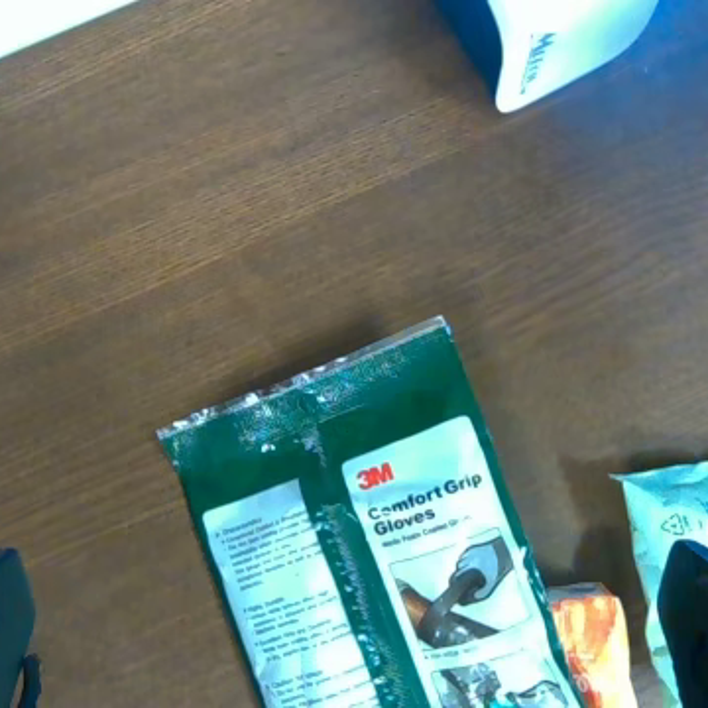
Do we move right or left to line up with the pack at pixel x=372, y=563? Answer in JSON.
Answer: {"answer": "right"}
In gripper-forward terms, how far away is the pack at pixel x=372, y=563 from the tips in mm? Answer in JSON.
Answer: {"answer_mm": 134}
